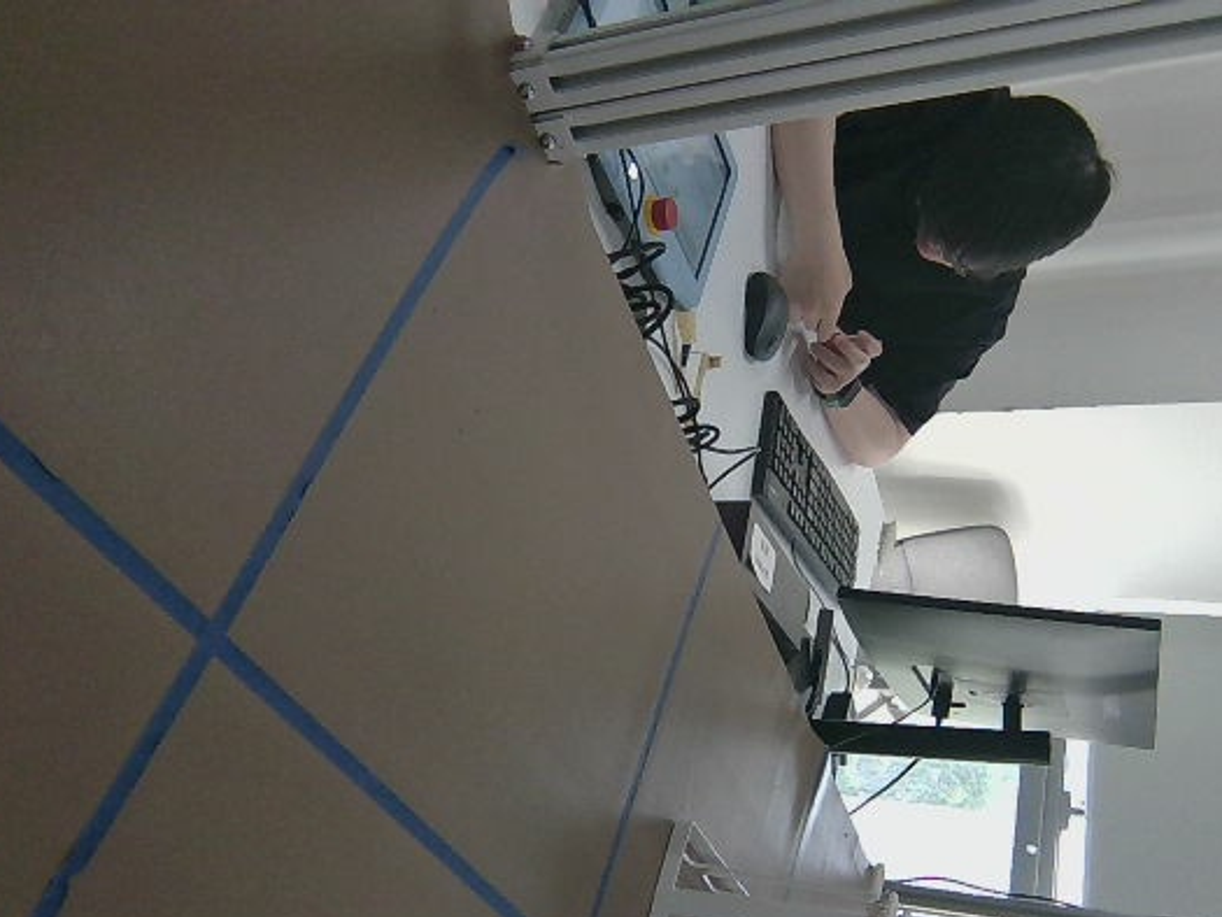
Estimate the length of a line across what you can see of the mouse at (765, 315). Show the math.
True size ~ 10.0 cm
Opposite edges: (765, 273), (765, 359)
Size in the image = 359 - 273 = 86 px
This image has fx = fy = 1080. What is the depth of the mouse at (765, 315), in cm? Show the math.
Depth = focal length * true size / size in the image = 1080 * 10.0 / 86 = 125.6 cm
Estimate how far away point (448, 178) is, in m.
0.576
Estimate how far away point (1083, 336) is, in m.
2.398
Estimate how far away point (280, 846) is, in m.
0.474
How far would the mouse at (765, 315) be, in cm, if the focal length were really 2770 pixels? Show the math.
Depth = focal length * true size / size in the image = 2770 * 10.0 / 86 = 322.1 cm
